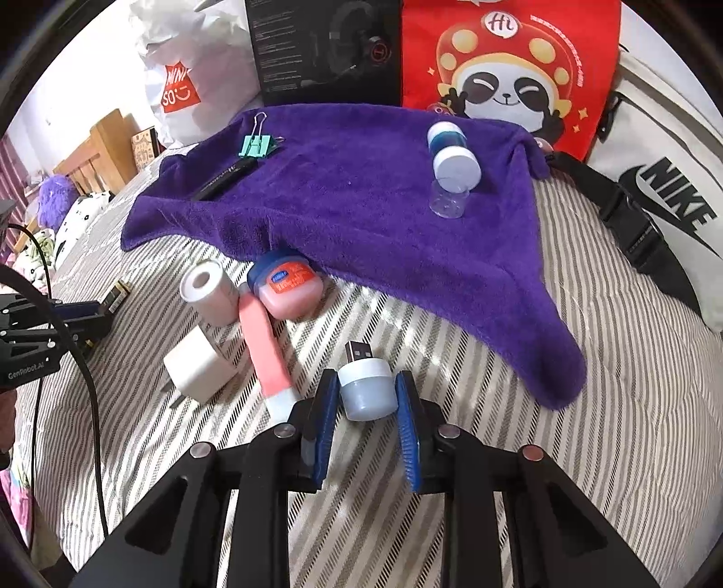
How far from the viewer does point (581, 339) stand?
0.132 m

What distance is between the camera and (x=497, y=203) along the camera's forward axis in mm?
192

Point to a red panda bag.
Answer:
(505, 73)

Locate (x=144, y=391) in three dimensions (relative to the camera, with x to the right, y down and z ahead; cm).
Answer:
(-14.0, 5.3, 12.7)

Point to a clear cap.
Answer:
[447, 203]

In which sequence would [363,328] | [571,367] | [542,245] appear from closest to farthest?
[571,367], [363,328], [542,245]

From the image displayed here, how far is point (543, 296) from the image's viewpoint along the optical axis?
0.107 m

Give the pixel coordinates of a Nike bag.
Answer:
[668, 199]

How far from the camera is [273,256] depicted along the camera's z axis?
147 millimetres

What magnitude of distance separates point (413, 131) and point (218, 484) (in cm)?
30.5

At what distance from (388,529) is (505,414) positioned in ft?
0.251

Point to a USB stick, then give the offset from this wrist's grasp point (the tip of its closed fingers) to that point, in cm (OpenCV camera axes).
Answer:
(359, 350), offset (-0.5, -1.7, -0.6)

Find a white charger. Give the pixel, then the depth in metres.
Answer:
(198, 369), 0.112 metres

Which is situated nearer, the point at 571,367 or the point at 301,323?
the point at 571,367

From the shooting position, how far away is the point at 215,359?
115mm

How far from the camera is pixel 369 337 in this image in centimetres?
14.2

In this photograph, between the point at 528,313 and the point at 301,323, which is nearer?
the point at 528,313

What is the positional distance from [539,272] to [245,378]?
6.13 inches

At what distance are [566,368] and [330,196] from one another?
0.640ft

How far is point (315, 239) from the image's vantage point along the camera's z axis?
138mm

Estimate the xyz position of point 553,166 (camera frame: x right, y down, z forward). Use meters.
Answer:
(0.194, -0.147, 0.215)

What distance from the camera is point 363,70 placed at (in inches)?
9.55

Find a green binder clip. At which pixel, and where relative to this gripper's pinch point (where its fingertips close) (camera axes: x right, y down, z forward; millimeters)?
(256, 146), offset (-122, -212, 120)
